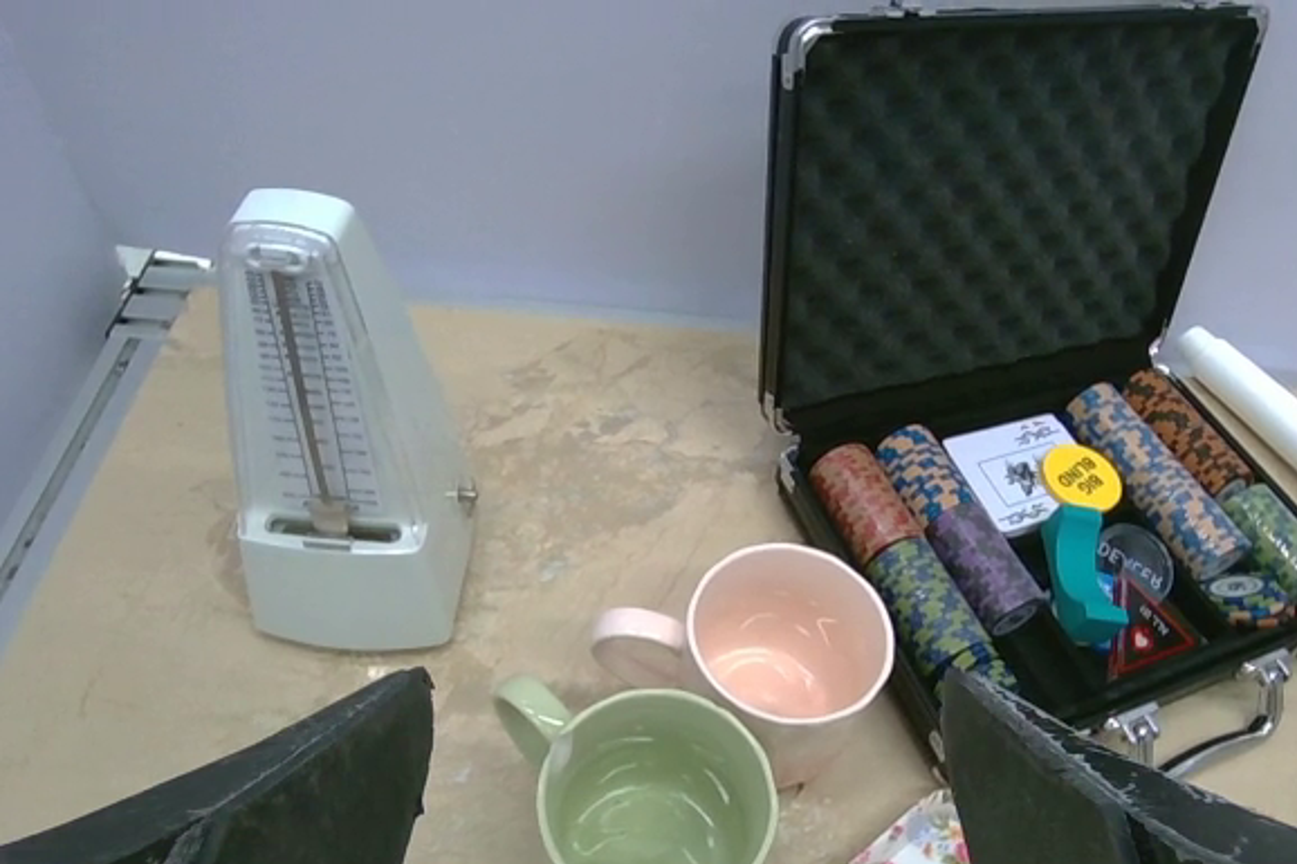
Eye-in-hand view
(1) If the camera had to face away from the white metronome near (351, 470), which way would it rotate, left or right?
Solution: right
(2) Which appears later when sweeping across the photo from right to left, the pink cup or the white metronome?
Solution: the white metronome
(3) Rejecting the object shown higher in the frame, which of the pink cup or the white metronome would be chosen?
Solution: the pink cup
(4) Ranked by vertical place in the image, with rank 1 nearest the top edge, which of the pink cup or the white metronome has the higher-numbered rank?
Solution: the pink cup
